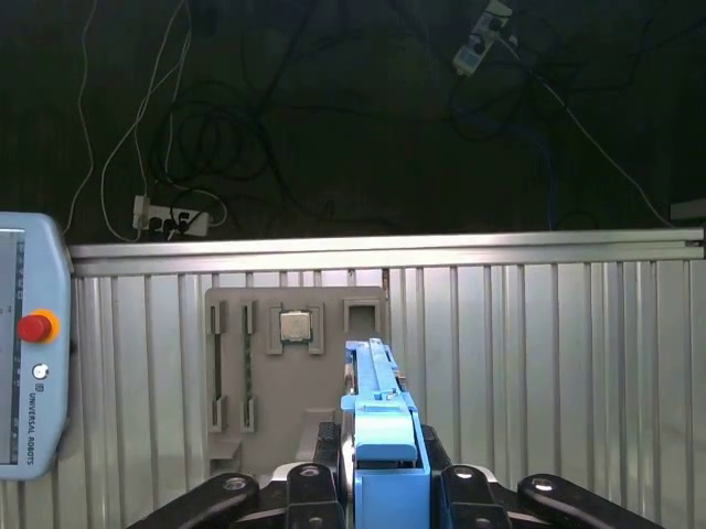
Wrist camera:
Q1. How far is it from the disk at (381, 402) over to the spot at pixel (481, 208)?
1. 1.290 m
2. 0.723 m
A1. 1. 1.290 m

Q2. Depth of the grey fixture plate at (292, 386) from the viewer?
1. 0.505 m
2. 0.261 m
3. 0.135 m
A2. 1. 0.505 m

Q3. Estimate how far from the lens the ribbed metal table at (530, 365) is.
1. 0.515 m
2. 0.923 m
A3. 1. 0.515 m

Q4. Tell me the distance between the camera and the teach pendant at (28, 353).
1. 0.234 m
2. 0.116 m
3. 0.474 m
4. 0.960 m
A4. 3. 0.474 m

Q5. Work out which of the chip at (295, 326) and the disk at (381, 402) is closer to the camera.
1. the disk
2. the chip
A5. 1. the disk

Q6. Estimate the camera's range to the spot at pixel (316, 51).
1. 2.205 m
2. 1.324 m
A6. 2. 1.324 m

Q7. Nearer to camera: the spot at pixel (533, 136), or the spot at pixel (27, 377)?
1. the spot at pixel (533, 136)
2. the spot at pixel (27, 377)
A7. 2. the spot at pixel (27, 377)

